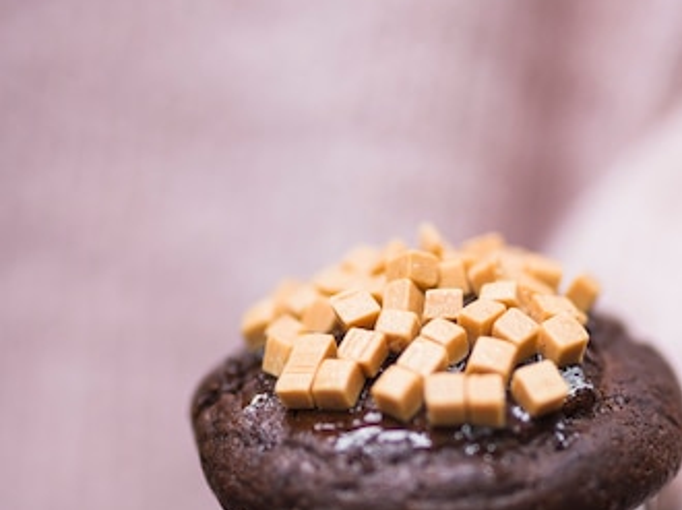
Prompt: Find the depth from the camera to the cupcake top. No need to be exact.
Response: 0.23 m

